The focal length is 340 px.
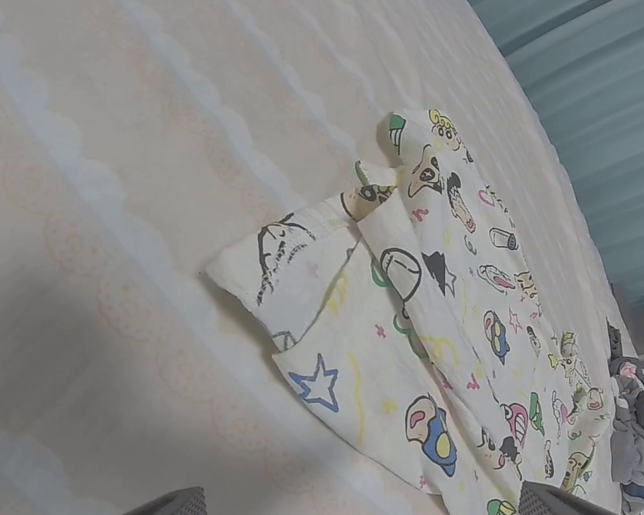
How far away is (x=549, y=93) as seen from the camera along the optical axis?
119.1 centimetres

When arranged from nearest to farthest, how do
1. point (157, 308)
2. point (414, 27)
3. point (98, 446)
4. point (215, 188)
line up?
1. point (98, 446)
2. point (157, 308)
3. point (215, 188)
4. point (414, 27)

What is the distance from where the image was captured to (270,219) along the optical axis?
166mm

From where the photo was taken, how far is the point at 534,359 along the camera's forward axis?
0.982ft

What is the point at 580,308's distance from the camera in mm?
597

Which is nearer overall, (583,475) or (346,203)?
(346,203)

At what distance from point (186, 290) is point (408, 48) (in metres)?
0.41

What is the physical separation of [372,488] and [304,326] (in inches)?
3.57

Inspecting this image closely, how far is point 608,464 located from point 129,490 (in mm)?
937

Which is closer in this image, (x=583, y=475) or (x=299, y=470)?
(x=299, y=470)

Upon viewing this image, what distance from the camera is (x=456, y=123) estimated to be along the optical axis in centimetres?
39.8

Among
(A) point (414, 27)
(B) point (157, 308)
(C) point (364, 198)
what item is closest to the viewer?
(B) point (157, 308)

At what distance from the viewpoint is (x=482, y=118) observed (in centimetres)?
49.2

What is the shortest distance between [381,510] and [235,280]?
5.22 inches

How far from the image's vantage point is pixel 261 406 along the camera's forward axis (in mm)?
124

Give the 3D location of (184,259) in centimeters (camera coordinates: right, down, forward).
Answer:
(-5.4, 0.0, 13.1)

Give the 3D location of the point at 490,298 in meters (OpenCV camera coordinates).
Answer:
(0.152, 0.033, 0.280)

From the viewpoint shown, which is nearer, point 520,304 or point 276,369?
point 276,369

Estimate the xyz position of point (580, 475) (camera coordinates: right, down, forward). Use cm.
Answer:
(33.7, 27.1, 29.5)

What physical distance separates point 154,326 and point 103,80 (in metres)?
0.12

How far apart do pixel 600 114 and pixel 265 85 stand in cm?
158.3

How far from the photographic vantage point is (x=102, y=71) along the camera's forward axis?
136 mm

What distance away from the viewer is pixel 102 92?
0.13m
